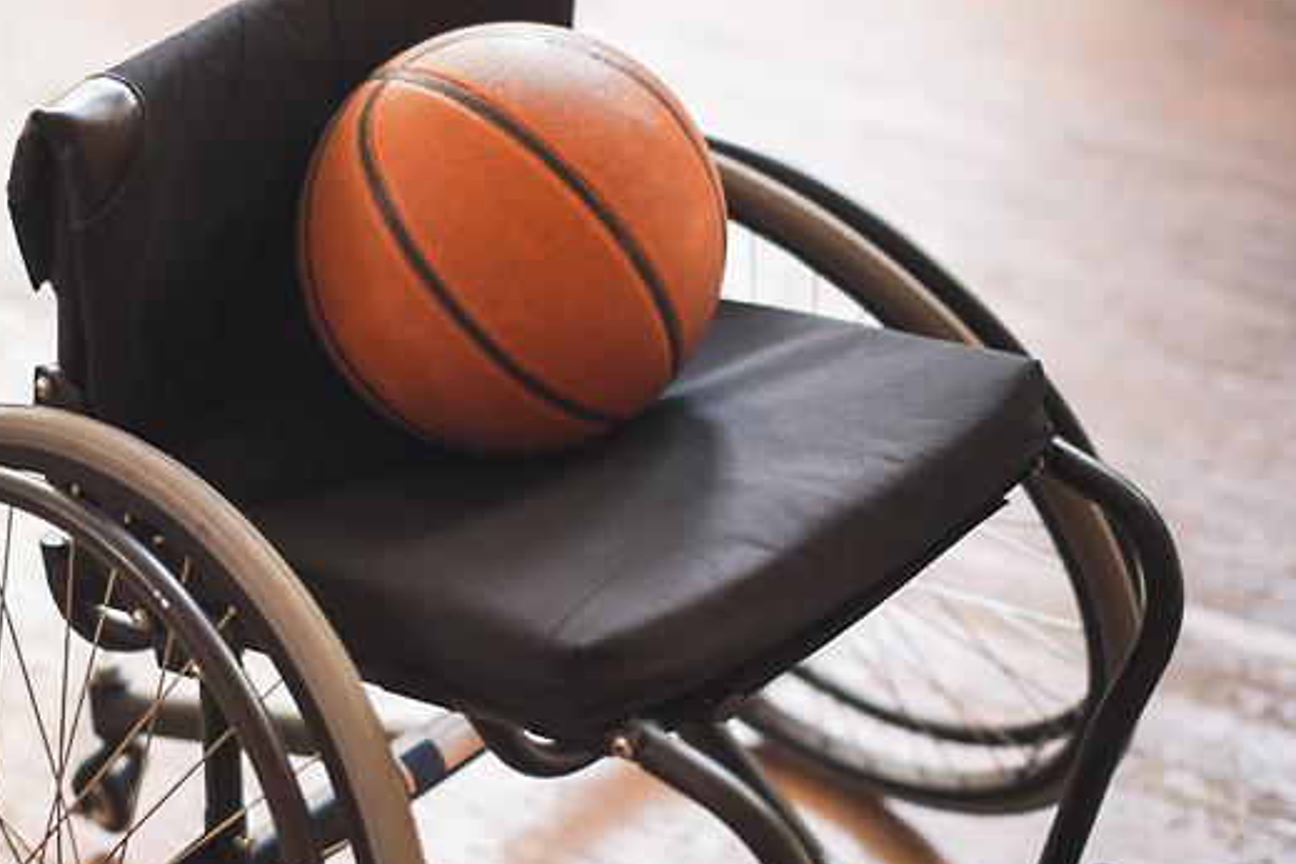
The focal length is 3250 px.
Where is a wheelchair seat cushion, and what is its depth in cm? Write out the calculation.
Location: (667, 523)
Edge pixels: (330, 613), (1042, 418)
Apparent size = √((1042 - 330)² + (613 - 418)²) = 738 px
Physical size ≈ 37.9 cm
Depth = focal length × physical size / apparent size = 3250 × 37.9 / 738 = 166.9 cm
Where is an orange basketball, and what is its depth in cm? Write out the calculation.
Location: (510, 238)
Edge pixels: (440, 443), (585, 38)
Apparent size = √((585 - 440)² + (443 - 38)²) = 430 px
Physical size ≈ 22.6 cm
Depth = focal length × physical size / apparent size = 3250 × 22.6 / 430 = 170.8 cm
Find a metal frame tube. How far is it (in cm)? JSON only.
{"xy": [1129, 675], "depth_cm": 178.1}
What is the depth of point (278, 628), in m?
1.555
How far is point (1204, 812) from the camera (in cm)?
222.3
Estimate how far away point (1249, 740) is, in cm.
229.7
